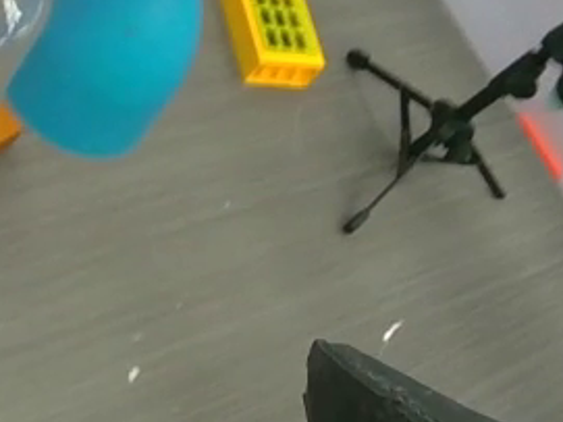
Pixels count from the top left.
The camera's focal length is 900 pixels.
- sensor-to-point (x=495, y=362) distance (mm): 795
- point (x=273, y=373) depth from viewpoint (mm): 669
- proximity winner point (x=503, y=181) vs point (x=169, y=246): point (x=169, y=246)
- Euclidean point (x=530, y=1)–point (x=131, y=125) (mm): 633
- direct distance point (x=273, y=373)–point (x=503, y=181) (mm): 349
- distance from camera to point (x=466, y=206) (mm): 867
- point (x=131, y=125) vs point (x=530, y=1) closest: point (x=131, y=125)
- spatial distance point (x=495, y=362) to point (x=169, y=246) (mm): 298
